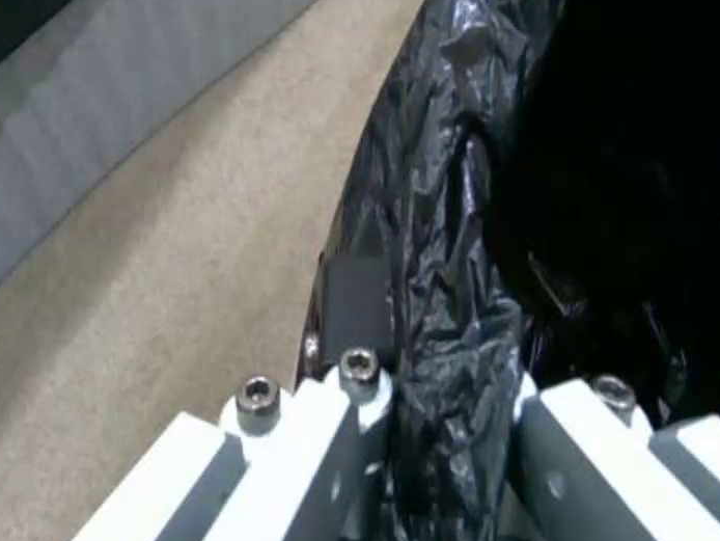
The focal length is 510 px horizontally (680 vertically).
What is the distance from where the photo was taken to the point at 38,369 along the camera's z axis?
0.486 metres

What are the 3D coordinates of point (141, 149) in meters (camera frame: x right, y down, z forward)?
(-0.270, -0.113, 0.617)

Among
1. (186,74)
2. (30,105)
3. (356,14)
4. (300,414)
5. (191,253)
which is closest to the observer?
(300,414)

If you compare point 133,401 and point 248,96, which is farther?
point 248,96

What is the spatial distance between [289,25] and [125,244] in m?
0.349

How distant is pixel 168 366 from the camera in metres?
0.493

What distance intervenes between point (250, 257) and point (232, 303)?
47 mm

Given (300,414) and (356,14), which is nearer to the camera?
(300,414)

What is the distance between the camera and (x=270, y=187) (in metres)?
0.600

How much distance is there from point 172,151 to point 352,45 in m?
0.280

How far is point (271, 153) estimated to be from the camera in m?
0.626

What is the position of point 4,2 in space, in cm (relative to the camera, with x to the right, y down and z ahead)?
(-28.0, -15.8, 38.4)

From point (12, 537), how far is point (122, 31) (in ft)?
1.229

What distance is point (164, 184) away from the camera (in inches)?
23.47

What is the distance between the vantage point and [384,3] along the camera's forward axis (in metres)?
0.774

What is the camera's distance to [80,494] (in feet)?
1.437

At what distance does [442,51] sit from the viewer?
0.121 metres

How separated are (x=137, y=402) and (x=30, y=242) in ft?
0.640

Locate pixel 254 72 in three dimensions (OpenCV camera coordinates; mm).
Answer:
(-146, -207, 692)

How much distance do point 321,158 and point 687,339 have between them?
1.521ft

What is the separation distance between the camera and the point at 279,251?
55.9cm

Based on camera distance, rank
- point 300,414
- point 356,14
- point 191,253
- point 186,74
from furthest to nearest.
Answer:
point 356,14 > point 186,74 > point 191,253 > point 300,414

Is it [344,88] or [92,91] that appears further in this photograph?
[344,88]
